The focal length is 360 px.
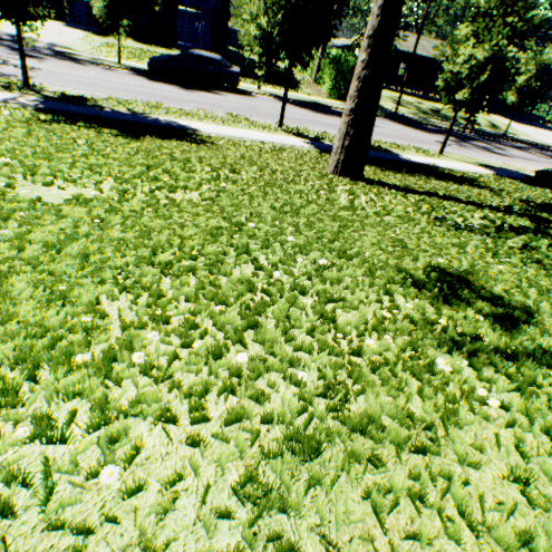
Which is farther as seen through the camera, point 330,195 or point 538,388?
point 330,195

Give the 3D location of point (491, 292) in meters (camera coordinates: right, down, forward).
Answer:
(1.99, 0.15, 3.17)

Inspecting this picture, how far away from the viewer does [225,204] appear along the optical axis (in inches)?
178

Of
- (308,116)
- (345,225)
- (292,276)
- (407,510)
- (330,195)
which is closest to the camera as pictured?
(407,510)

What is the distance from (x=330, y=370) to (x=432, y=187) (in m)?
7.70

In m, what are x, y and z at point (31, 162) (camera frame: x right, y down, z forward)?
(-3.45, -1.64, 5.22)

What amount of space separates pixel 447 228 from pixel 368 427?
13.7ft

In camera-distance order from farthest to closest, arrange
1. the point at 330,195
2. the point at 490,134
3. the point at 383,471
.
the point at 490,134, the point at 330,195, the point at 383,471

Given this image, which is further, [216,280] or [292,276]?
[292,276]

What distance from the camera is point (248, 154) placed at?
8.60 metres

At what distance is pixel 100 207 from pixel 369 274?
9.41ft

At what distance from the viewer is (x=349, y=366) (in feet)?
7.29

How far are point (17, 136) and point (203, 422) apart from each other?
275 inches

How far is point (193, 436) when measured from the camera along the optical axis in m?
1.63

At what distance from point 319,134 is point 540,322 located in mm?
12139

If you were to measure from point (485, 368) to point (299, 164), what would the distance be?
23.1ft

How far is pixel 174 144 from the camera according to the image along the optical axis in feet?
26.8

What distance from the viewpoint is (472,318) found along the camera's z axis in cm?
281

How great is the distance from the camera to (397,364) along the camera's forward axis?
87.7 inches

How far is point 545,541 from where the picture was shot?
55.1 inches

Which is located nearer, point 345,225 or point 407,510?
point 407,510

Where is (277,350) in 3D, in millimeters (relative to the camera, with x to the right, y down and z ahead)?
(16, 433, 2167)

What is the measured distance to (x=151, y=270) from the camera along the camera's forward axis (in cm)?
273
